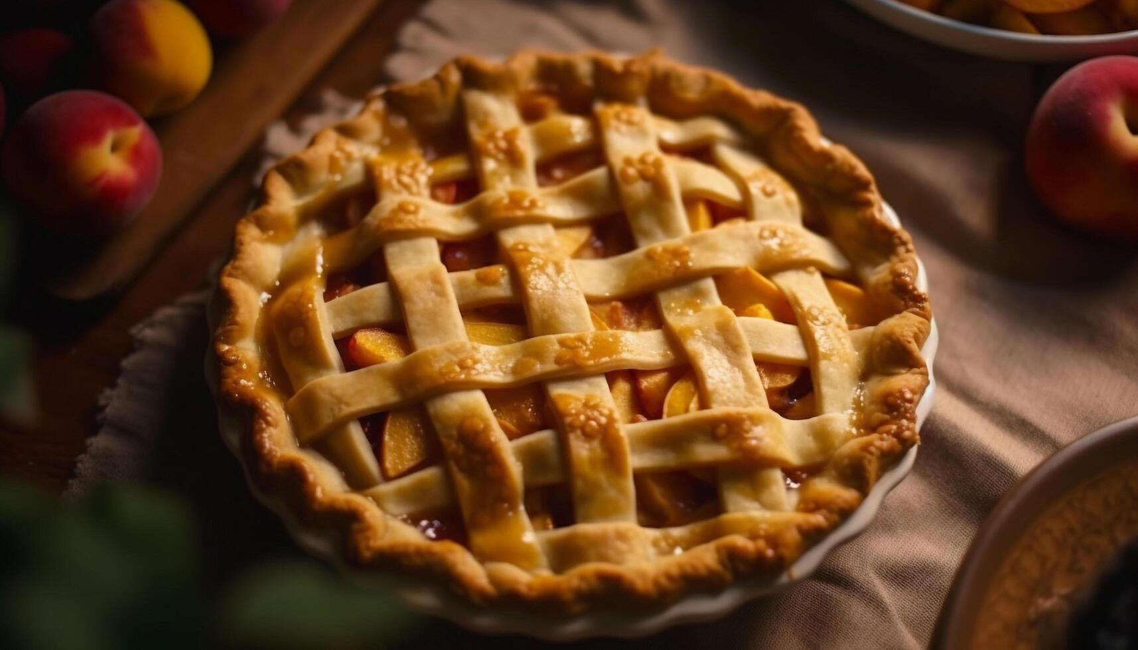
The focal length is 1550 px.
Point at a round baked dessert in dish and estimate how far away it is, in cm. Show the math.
Location: (574, 331)
Opposite edges: (215, 337), (926, 331)
Size in the image = √((926 − 215)² + (337 − 331)²) = 711 px
Physical size ≈ 25.5 cm
Depth = focal length × physical size / size in the image = 1550 × 25.5 / 711 = 55.6 cm
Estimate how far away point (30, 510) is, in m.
0.334
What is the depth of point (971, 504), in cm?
58.3
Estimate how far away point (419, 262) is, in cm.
56.8
